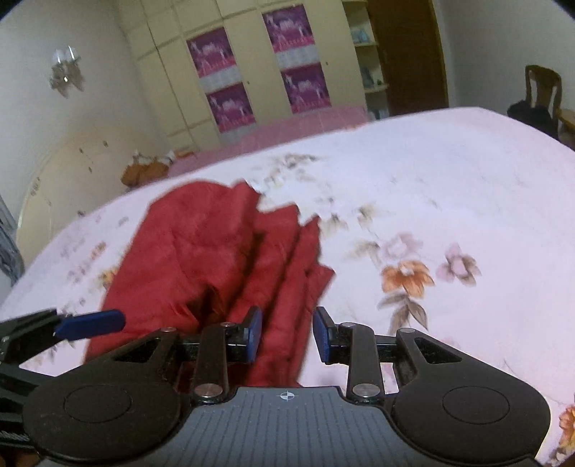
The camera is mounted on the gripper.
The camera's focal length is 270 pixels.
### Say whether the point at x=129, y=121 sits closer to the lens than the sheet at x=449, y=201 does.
No.

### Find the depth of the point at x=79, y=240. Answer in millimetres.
668 mm.

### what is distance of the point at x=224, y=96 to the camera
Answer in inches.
86.6 in.

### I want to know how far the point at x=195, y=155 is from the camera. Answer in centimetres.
210.9 cm.

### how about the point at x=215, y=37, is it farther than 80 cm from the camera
Yes.

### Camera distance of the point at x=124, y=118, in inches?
69.3 in.

